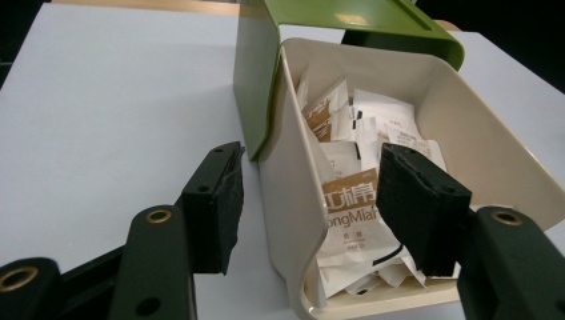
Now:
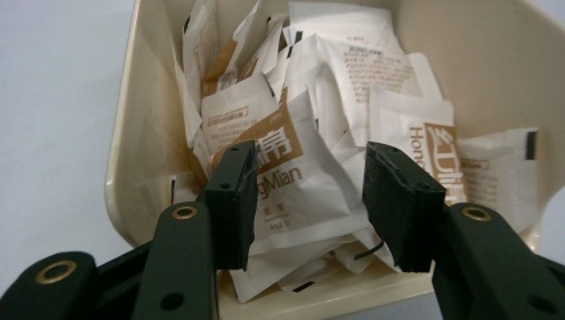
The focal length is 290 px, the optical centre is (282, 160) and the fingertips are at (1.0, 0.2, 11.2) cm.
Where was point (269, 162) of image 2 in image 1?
[357, 203]
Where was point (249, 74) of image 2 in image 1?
[326, 136]
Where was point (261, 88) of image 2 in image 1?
[348, 151]
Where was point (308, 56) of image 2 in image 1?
[370, 131]
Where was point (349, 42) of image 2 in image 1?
[392, 125]
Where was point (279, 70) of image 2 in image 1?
[350, 137]
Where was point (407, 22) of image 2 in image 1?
[424, 116]
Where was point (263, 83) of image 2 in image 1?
[351, 148]
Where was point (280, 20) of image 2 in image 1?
[347, 100]
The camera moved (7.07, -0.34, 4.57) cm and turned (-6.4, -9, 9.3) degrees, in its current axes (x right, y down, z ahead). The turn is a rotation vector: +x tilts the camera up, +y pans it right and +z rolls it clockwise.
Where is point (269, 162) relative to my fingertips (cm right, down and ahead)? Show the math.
Match in image 1: (357, 203)
Lens distortion: small
With the camera's turn undone = (357, 203) rotated by (6.4, 9, -9.3) degrees = (411, 155)
Shift in x = 411 − 269 = 142 px
Pixels from centre = 411 − 282 = 129 px
Depth = (focal length × move right − pixels from centre × move ahead) ÷ shift = (290 × 7.07 − 129 × 4.57) ÷ 142 = (2050.3 − 589.53) ÷ 142 = 1460.77 ÷ 142 = 10.3 cm
Right of the camera = (x − centre x) × depth ÷ focal length = (269 − 282) × 10.3 ÷ 290 = -0.5 cm
Down from the camera = (y − centre y) × depth ÷ focal length = (162 − 160) × 10.3 ÷ 290 = 0.1 cm
From the fingertips = (right, down, depth) − fingertips = (-0.5, 0.1, 10.3) − (1.0, 0.2, 11.2) = (-1.5, -0.1, -0.9) cm
Is that point where the fingertips would close? yes
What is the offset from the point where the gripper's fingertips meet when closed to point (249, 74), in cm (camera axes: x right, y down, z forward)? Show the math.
Match in image 1: (326, 136)
Lens distortion: small
With the camera's turn undone = (326, 136) rotated by (6.4, 9, -9.3) degrees = (368, 90)
Shift in x = 368 − 249 = 119 px
Pixels from centre = 368 − 282 = 86 px
Depth = (focal length × move right − pixels from centre × move ahead) ÷ shift = (290 × 7.07 − 86 × 4.57) ÷ 119 = (2050.3 − 393.02) ÷ 119 = 1657.28 ÷ 119 = 13.9 cm
Right of the camera = (x − centre x) × depth ÷ focal length = (249 − 282) × 13.9 ÷ 290 = -1.6 cm
Down from the camera = (y − centre y) × depth ÷ focal length = (74 − 160) × 13.9 ÷ 290 = -4.1 cm
From the fingertips = (right, down, depth) − fingertips = (-1.6, -4.1, 13.9) − (1.0, 0.2, 11.2) = (-2.6, -4.3, 2.7) cm
Is that point where the fingertips would close? no
